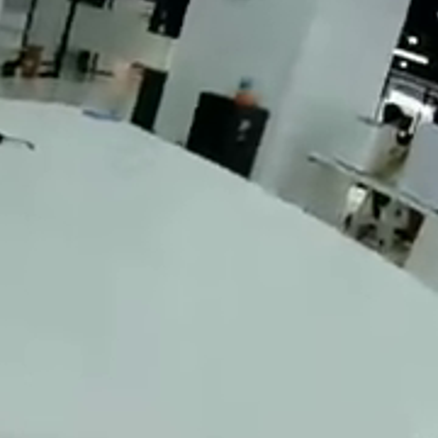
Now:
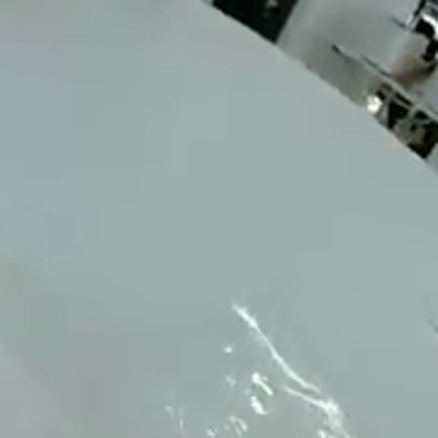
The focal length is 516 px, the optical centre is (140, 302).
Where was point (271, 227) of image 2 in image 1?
[258, 391]
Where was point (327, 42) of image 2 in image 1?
[301, 152]
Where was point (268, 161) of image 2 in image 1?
[252, 323]
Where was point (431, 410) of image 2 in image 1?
out of view
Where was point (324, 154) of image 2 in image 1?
[303, 297]
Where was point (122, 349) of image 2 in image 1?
out of view
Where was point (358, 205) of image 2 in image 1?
[336, 343]
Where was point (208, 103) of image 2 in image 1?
[195, 274]
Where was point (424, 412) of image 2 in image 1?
out of view
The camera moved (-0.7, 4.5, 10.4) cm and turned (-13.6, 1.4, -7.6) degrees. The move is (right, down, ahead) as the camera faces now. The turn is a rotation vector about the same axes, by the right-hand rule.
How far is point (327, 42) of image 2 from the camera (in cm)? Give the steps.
Match in image 1: (301, 152)
Lens distortion: too large to triangulate
Depth ~ 234.2 cm
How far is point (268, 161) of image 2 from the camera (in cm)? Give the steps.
Match in image 1: (252, 323)
Lens distortion: too large to triangulate
Depth ~ 53.5 cm
